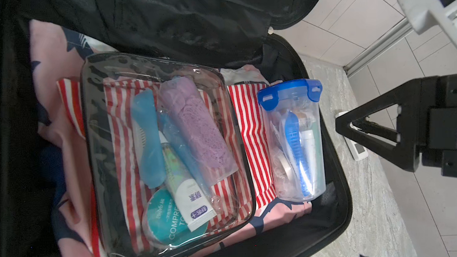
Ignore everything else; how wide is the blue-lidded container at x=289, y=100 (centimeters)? 7.8 centimeters
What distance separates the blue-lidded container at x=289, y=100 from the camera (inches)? 11.7 inches
